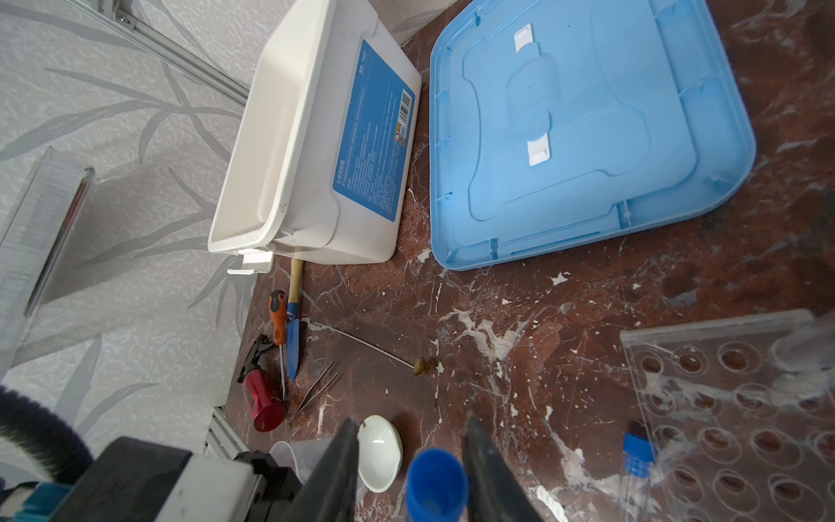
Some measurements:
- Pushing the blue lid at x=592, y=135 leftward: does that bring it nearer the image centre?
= yes
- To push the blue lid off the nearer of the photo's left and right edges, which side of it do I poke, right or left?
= left
